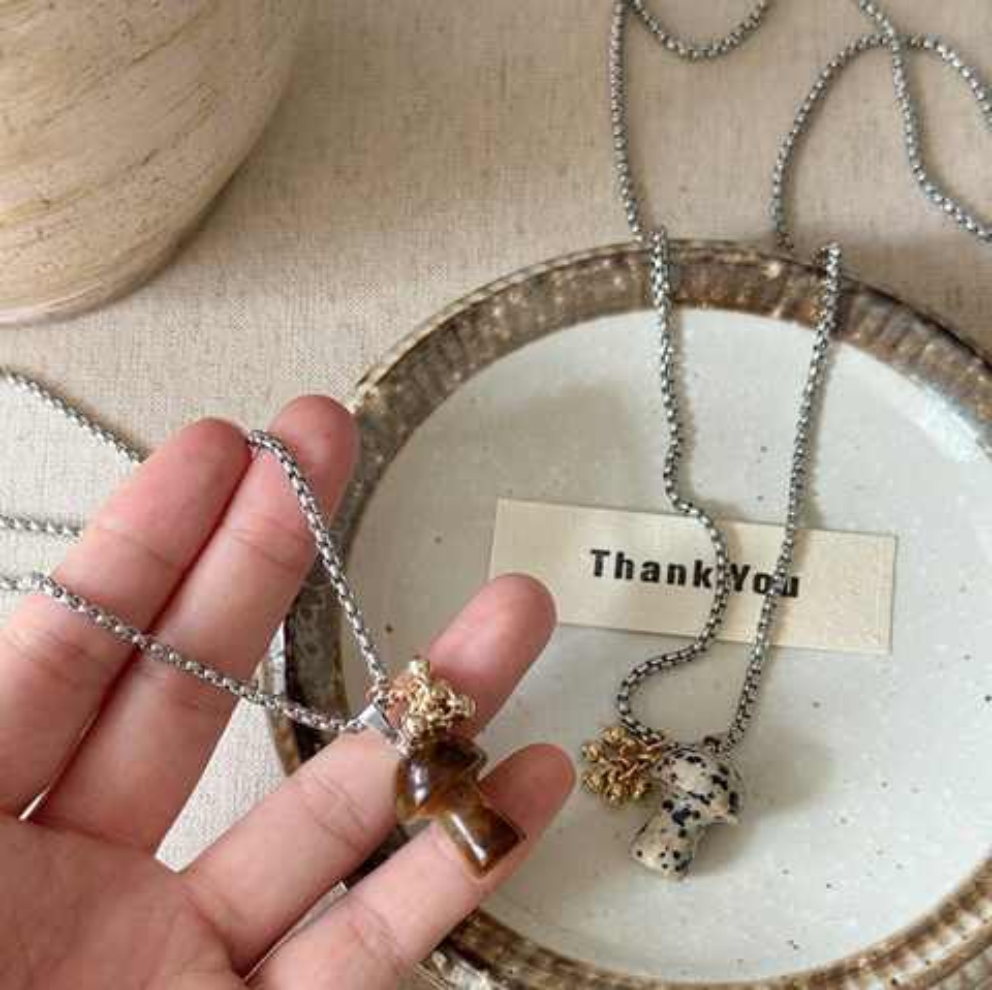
* **the tiger eye mushroom pendant at pixel <445, 769> width estimate:** 0.6 inches
* **spatial distance the tiger eye mushroom pendant at pixel <445, 769> to the dalmatian jasper mushroom pendant at pixel <678, 786>:** 1.8 inches
* **the tiger eye mushroom pendant at pixel <445, 769> observed depth:** 10.1 inches
* **the tiger eye mushroom pendant at pixel <445, 769> maximum length:** 1.3 inches
